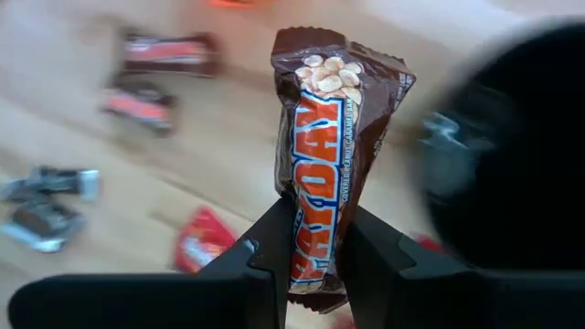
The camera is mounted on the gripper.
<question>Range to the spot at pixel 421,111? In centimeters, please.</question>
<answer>26.4</answer>
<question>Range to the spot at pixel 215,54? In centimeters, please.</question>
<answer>27.2</answer>
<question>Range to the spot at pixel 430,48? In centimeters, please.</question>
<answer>25.6</answer>
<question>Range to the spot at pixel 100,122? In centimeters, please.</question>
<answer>30.2</answer>
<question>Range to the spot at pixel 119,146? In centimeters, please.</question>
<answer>30.3</answer>
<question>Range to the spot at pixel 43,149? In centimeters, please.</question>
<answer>31.4</answer>
